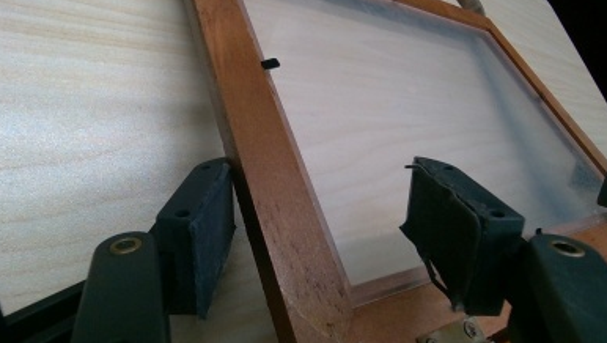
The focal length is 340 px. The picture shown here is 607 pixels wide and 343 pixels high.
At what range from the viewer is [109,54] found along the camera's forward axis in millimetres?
120

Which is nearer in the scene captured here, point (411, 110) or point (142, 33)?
point (142, 33)

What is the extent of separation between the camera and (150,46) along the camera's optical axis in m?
0.13

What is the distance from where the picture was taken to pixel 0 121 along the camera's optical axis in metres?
0.10

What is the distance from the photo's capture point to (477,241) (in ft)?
0.24

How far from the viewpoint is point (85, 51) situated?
11.6 cm

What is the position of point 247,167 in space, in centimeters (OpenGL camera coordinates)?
(-1.3, 0.1, -7.9)

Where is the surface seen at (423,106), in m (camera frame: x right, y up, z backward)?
(0.075, 0.041, -0.214)

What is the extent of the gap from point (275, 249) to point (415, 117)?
0.524 feet

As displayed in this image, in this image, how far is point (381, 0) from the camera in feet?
0.73

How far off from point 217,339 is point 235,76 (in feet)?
0.26

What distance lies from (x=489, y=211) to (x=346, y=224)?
0.08m

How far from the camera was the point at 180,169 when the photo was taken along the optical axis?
0.12m

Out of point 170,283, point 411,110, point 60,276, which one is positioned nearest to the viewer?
point 170,283

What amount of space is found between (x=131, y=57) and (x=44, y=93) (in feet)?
0.10

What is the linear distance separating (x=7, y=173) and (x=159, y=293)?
0.07 meters

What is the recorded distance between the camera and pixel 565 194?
234mm

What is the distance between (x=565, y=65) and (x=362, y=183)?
39.6cm

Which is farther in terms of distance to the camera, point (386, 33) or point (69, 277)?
point (386, 33)

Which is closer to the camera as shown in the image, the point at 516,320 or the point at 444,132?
the point at 516,320

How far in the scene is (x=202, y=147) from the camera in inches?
4.96

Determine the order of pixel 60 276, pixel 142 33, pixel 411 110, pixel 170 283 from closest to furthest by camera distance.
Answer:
pixel 170 283, pixel 60 276, pixel 142 33, pixel 411 110

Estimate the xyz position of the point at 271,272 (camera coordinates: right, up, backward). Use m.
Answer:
(-0.007, -0.021, -0.070)
